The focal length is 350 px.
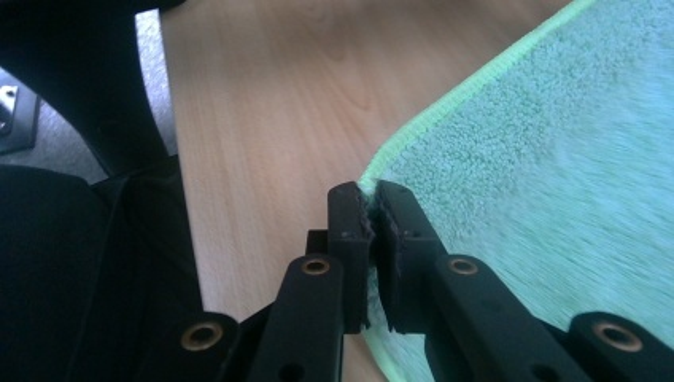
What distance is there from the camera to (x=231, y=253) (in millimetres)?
154

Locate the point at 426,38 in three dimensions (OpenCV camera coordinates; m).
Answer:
(0.056, -0.093, 0.211)

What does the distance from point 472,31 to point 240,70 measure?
0.474 feet

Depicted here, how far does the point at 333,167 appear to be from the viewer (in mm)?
172

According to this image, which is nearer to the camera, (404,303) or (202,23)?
(404,303)

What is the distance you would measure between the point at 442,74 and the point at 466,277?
160mm

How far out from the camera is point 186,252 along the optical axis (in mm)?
204

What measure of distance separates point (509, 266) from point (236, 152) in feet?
0.448

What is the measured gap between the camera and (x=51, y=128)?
1009 mm

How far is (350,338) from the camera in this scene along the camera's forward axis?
136 millimetres

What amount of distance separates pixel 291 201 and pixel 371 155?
0.151 ft

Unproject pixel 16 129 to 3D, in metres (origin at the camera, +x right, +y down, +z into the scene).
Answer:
(-0.939, -0.179, 1.009)

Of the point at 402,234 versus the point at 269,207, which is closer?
the point at 402,234

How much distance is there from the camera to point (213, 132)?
0.185 meters

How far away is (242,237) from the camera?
15.7 centimetres

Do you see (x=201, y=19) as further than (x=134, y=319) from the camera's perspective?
Yes

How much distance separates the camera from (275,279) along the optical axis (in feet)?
0.485

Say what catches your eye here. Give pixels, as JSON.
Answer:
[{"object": "bright stitched hem", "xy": [444, 112]}]
